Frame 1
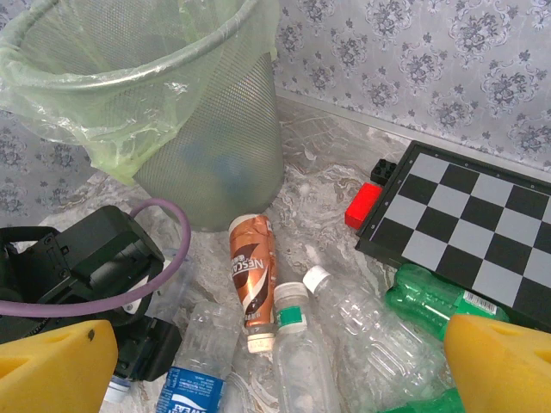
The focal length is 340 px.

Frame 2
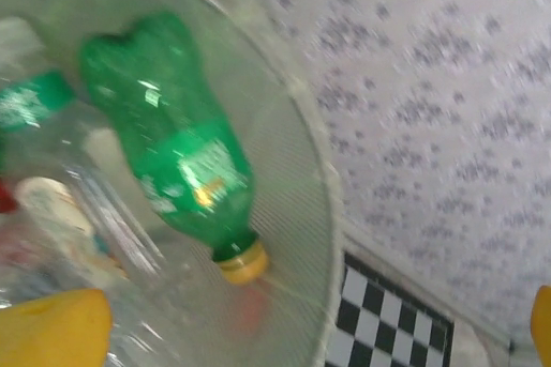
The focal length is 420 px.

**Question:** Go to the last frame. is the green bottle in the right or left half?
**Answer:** Left

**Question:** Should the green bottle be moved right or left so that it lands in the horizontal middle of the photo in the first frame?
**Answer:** Left

